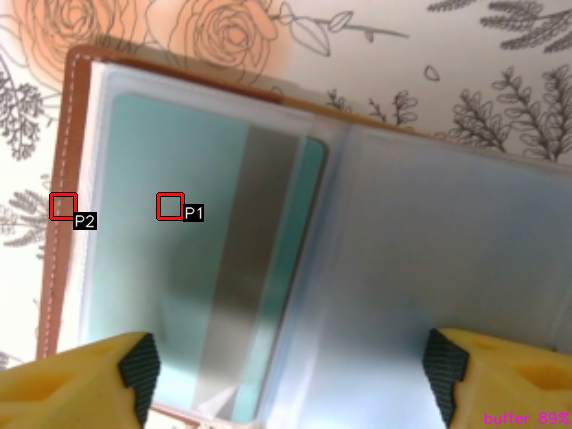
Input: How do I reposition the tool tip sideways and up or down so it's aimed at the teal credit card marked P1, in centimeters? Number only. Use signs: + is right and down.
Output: [-3.2, -3.5]
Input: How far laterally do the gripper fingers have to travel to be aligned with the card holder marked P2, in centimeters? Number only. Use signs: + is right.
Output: -6.9
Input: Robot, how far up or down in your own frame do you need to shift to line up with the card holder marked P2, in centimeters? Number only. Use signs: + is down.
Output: -3.0
